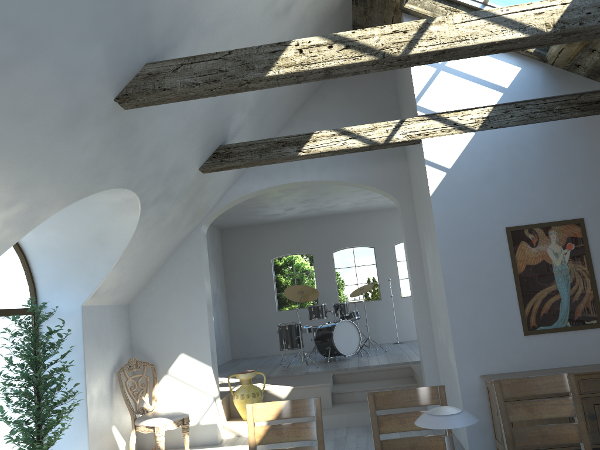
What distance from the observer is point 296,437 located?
314 cm

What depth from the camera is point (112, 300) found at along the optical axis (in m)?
6.14

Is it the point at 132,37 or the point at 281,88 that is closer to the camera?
the point at 132,37

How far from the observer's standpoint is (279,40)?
4.97 metres

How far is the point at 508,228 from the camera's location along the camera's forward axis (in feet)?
16.7

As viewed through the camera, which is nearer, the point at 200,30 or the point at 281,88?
the point at 200,30

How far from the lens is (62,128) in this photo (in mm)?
3357

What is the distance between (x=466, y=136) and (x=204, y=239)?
3.52 metres

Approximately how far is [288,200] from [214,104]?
476 cm

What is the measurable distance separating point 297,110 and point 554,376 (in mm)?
4669

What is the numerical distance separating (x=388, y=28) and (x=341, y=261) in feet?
28.1

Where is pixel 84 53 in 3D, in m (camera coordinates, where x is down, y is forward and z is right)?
(-1.01, 3.05, -1.27)

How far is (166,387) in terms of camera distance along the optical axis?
21.3ft

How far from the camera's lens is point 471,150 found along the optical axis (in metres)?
5.23

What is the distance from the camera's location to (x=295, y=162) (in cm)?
672

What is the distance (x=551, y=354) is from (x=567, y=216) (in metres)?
1.33

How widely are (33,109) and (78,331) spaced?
10.3 ft

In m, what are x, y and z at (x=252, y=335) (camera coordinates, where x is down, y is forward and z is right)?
(2.47, 11.61, -1.07)

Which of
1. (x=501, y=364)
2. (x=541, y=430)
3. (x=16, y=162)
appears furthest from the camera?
(x=501, y=364)

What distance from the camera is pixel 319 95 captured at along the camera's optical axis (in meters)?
6.81

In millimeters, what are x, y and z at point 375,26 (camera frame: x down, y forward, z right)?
(-2304, 6019, 872)

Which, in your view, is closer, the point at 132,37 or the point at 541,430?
the point at 541,430

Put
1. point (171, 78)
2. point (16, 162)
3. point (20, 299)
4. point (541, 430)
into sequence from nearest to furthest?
point (541, 430)
point (16, 162)
point (171, 78)
point (20, 299)
